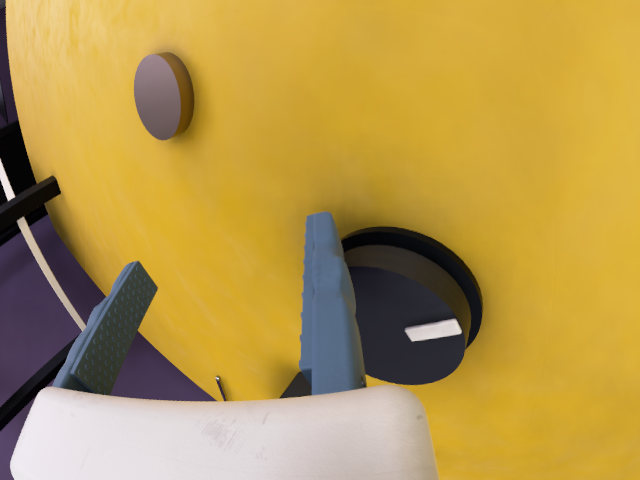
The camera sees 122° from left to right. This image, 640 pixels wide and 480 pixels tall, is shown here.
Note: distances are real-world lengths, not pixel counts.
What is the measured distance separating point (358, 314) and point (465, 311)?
48 millimetres

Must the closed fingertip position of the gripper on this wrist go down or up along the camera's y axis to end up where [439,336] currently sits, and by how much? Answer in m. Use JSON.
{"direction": "down", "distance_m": 0.041}

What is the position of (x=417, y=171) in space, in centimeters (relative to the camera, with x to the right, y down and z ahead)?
(3.8, -2.7, 11.0)

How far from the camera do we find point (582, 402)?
0.114 m

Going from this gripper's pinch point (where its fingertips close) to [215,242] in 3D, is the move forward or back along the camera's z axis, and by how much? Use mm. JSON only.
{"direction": "forward", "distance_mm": 72}

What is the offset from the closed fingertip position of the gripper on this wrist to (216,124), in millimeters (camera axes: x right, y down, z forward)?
(-53, -61, 12)

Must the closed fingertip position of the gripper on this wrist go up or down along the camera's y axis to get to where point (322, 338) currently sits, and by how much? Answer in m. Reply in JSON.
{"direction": "down", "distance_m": 0.027}

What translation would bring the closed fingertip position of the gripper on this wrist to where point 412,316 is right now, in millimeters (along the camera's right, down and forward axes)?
(42, 34, -20)

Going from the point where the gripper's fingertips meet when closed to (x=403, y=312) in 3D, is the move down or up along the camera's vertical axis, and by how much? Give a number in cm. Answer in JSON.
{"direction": "down", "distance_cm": 3.2}

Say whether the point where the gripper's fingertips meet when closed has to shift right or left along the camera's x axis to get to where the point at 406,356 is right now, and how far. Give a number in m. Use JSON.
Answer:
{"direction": "right", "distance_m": 0.045}

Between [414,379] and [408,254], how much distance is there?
0.231 ft

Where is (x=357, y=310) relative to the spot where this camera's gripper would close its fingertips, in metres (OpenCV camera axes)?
(0.021, 0.034, -0.005)

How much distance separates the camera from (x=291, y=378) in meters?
0.270

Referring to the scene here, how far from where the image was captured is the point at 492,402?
0.501ft

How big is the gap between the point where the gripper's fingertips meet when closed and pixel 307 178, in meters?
0.027

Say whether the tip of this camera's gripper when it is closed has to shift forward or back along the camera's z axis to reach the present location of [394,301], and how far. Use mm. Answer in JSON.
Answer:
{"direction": "back", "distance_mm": 19}

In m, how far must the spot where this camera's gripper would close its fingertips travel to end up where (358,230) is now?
0.022

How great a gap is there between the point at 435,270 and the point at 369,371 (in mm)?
75

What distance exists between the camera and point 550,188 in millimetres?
84

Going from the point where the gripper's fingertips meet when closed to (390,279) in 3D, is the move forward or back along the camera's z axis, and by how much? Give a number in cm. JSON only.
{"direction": "back", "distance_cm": 2.4}
